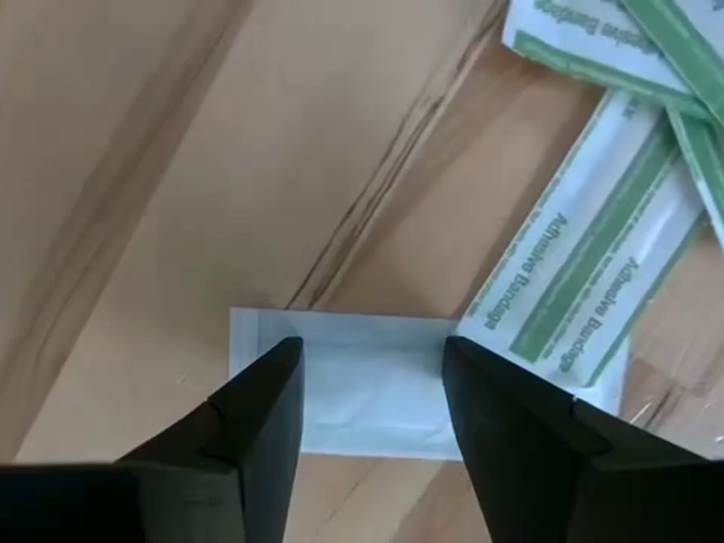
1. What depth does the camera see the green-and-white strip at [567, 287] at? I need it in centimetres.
12
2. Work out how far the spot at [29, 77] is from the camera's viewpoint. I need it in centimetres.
11
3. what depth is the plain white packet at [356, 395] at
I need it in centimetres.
11
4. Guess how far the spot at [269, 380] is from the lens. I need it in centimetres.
8
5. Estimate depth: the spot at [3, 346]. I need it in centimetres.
12
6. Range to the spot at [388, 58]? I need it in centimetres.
11
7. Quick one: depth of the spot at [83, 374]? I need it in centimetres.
12
